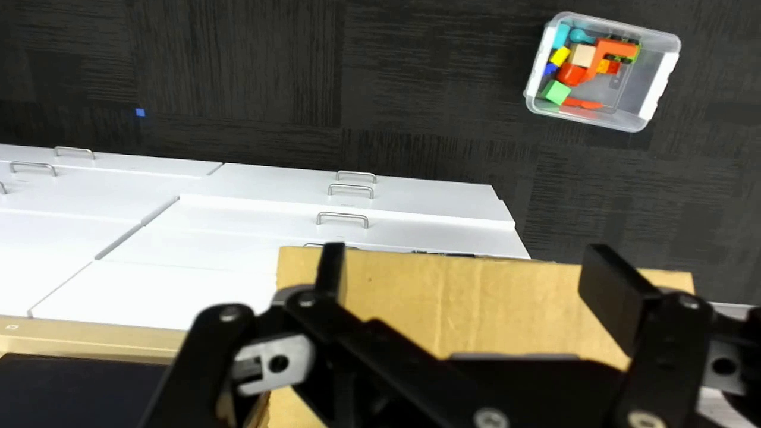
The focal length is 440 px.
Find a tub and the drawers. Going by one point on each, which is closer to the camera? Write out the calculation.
Tub: at (660, 86), depth ≈ 113.4 cm
Drawers: at (357, 205), depth ≈ 103.0 cm
Comparison: 103.0 < 113.4
Answer: drawers
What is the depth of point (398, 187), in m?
1.18
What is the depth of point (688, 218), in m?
1.41
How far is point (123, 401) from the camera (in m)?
0.49
